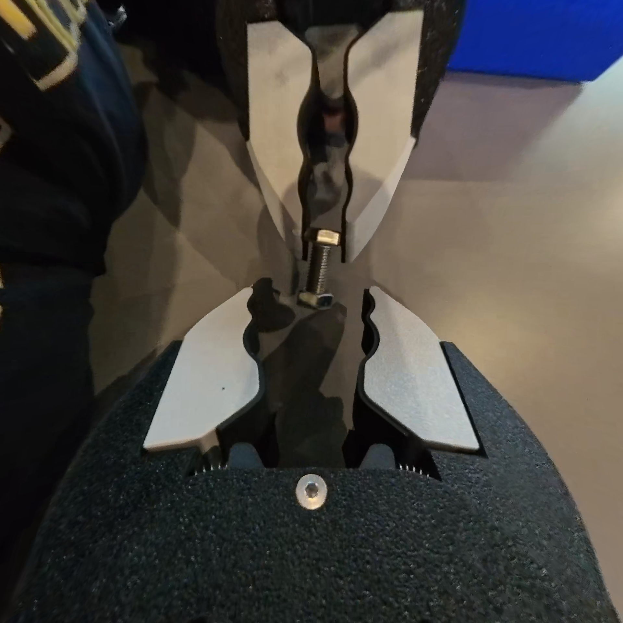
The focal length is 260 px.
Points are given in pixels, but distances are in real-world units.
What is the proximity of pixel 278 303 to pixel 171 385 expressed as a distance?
0.279 ft

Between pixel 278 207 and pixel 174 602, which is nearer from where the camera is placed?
pixel 174 602

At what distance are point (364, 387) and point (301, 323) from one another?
0.082 meters

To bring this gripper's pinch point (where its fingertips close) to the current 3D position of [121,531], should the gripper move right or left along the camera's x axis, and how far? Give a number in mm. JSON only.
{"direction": "left", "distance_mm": 31}

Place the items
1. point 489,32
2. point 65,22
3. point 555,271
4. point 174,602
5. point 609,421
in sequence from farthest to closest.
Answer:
point 489,32
point 555,271
point 609,421
point 65,22
point 174,602

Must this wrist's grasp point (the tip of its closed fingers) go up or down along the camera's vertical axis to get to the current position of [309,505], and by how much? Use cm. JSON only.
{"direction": "down", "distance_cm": 4.8}

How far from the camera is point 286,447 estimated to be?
0.130m

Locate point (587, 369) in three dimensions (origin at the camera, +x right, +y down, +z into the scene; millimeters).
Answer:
(174, 37, 165)

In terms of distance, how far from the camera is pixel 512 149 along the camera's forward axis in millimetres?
218

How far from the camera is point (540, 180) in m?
0.211

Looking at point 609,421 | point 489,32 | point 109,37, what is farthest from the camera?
point 489,32

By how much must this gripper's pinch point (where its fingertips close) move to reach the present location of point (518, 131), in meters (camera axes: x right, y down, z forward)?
(0.180, -0.145, 0.084)

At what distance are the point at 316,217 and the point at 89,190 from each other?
116 millimetres

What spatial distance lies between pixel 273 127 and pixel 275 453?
149 millimetres

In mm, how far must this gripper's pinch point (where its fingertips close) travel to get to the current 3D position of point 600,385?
190

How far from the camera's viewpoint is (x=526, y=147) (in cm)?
22.1

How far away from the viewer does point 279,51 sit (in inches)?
4.09

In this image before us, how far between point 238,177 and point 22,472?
174mm

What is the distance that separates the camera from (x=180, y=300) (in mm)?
145

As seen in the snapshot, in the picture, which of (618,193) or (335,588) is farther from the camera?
(618,193)

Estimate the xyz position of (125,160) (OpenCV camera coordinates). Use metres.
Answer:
(-0.098, -0.079, 0.137)

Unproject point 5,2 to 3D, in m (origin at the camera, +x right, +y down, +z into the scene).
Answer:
(-0.088, -0.089, 0.075)

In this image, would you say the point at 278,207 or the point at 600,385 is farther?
the point at 600,385

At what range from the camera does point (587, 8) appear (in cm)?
19.8

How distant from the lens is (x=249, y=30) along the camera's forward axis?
104 millimetres

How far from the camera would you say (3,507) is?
0.081m

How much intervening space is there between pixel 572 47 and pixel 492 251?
212mm
